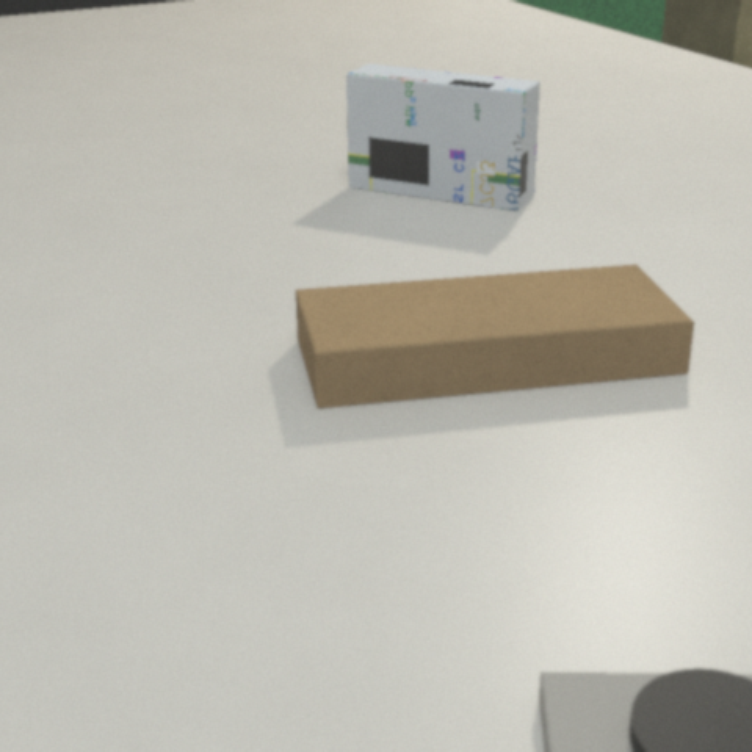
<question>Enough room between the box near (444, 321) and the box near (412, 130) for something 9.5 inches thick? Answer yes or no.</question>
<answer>No.</answer>
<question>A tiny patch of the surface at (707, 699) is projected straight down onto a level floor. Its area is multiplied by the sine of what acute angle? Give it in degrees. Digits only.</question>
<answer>90</answer>
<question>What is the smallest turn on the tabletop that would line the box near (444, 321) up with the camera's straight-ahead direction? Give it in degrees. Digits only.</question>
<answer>80</answer>
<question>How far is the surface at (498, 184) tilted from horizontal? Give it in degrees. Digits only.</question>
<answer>90</answer>
